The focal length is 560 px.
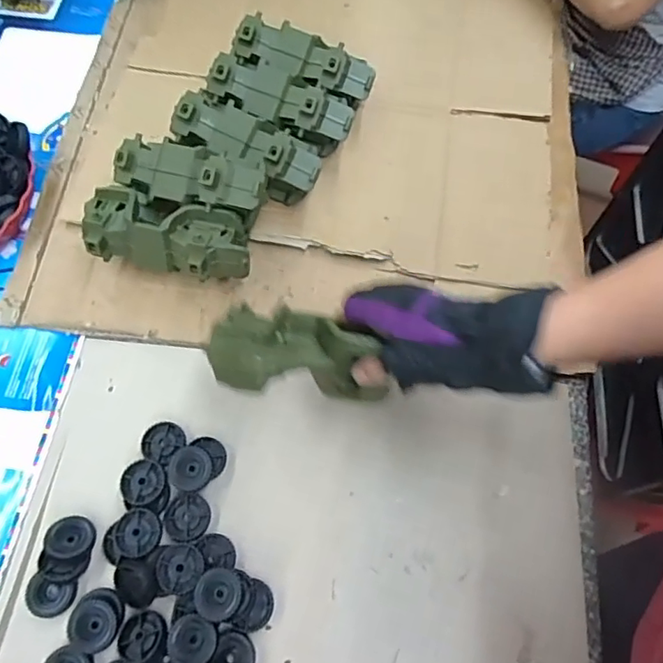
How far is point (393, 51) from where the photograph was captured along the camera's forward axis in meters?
0.814

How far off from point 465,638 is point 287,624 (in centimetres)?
16.6

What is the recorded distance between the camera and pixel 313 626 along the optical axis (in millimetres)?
522

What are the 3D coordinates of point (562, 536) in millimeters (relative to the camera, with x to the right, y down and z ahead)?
(226, 201, 548)

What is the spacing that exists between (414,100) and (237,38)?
24.8cm

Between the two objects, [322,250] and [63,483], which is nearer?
[63,483]

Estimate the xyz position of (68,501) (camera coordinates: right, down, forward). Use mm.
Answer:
(-263, 170, 558)

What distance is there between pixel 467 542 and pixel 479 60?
2.133ft

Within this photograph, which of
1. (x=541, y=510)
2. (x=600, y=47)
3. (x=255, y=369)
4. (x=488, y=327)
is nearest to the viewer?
(x=488, y=327)

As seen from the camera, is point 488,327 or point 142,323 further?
point 142,323

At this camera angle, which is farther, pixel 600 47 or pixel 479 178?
pixel 600 47

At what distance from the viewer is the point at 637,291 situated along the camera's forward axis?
38.2cm

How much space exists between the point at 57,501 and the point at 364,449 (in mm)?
314

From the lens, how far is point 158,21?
816mm

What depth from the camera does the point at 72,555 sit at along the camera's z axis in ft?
1.710

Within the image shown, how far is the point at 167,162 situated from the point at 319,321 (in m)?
0.266

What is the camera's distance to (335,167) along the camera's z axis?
28.29 inches

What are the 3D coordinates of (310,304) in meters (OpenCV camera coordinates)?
(-0.024, -0.031, 0.653)

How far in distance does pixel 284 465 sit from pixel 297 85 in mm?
455

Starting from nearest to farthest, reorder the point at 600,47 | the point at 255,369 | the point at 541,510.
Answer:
the point at 255,369 < the point at 541,510 < the point at 600,47

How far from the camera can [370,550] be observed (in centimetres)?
54.8

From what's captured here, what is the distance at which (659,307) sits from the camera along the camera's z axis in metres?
0.376

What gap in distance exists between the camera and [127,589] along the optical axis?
1.688 ft
